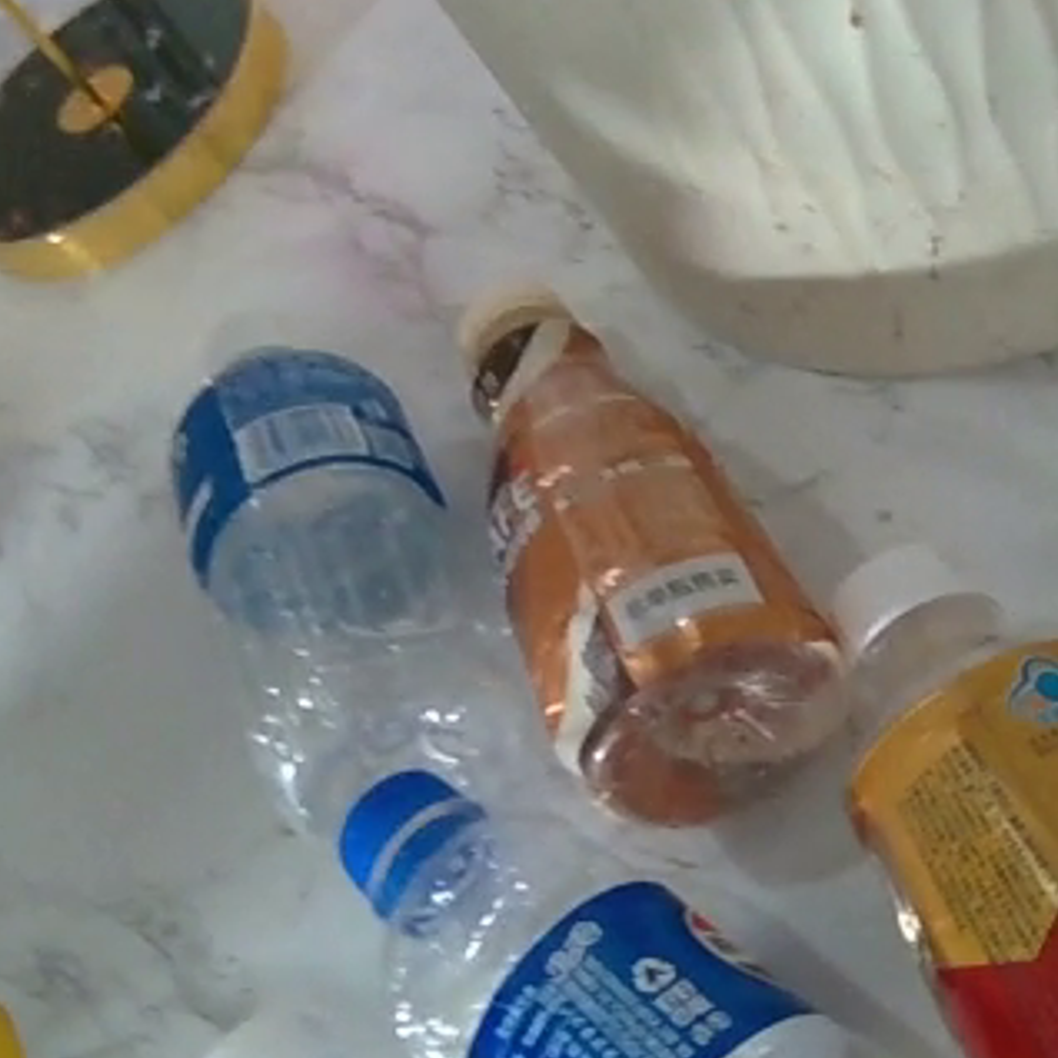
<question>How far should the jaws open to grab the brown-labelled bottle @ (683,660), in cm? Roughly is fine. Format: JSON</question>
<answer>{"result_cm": 5}</answer>
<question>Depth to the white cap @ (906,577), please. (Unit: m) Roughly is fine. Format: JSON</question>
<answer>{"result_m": 0.25}</answer>
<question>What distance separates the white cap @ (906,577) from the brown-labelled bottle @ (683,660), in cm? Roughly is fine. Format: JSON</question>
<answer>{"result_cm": 5}</answer>
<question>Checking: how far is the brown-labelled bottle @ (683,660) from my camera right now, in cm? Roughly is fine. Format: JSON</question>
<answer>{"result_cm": 24}</answer>
